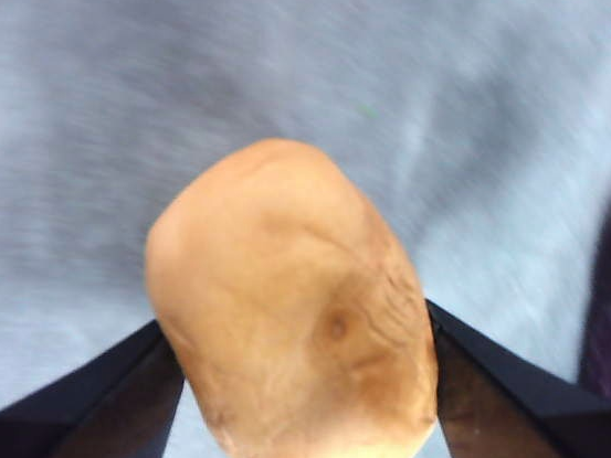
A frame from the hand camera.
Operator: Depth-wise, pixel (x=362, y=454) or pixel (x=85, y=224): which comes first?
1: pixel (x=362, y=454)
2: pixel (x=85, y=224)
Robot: 1
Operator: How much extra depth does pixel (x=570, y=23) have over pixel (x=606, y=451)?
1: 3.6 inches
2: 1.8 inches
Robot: 1
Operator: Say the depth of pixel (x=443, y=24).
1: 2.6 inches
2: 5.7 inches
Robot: 2
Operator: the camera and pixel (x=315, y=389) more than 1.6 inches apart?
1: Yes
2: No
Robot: 1
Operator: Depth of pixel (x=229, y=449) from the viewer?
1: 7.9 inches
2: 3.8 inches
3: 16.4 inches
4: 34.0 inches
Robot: 2
